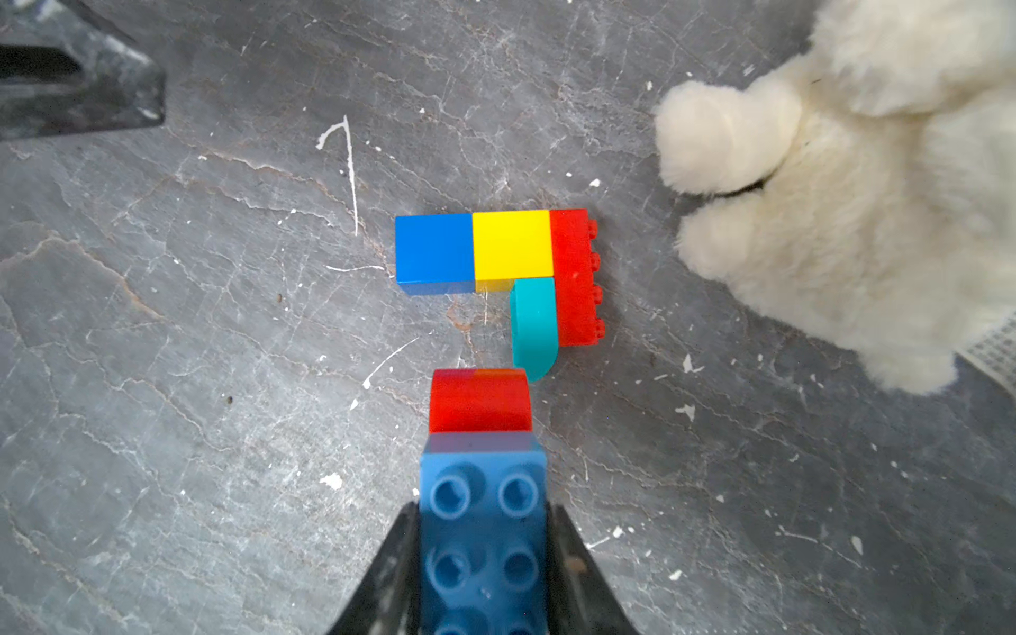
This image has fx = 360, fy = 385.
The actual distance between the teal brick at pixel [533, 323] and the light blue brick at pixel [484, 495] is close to 10 cm.
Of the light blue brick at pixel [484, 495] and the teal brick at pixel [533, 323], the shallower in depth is the light blue brick.
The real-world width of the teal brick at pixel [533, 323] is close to 2 cm.
